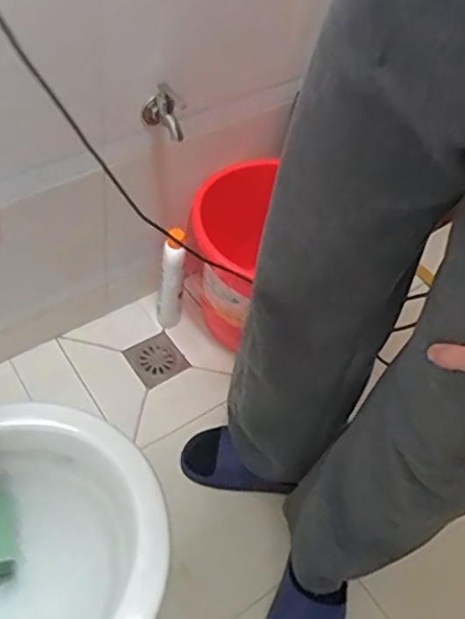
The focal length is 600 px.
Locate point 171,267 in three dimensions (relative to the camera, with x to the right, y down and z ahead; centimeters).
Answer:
(-10.9, -7.4, 105.9)

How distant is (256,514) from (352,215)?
605mm

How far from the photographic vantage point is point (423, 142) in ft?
1.617

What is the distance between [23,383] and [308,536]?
0.562 meters

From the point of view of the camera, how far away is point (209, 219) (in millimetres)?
1040

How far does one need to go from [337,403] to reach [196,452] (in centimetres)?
32.8

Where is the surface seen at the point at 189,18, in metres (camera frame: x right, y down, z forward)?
(-0.062, -0.422, 0.849)

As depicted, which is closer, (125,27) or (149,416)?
(125,27)

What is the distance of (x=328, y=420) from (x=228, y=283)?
0.275m

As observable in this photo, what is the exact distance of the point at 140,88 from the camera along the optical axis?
87.0cm

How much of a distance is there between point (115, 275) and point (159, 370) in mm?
202

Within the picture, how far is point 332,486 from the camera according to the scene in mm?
796

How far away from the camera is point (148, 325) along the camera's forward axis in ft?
3.984

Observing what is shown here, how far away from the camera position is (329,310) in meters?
0.671

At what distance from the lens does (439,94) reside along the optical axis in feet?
1.503

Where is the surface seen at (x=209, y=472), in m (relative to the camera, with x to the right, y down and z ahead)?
(-0.040, 0.274, 1.038)

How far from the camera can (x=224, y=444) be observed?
1.028 meters

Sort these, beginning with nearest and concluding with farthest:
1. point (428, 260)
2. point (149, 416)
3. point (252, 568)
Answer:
point (428, 260)
point (252, 568)
point (149, 416)

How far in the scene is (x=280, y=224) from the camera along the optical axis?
63.2 centimetres

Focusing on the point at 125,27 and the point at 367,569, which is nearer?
the point at 125,27

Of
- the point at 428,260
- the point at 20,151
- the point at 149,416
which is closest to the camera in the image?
the point at 428,260

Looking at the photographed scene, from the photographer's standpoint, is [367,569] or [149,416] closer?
[367,569]

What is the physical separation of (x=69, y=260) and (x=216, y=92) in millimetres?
382
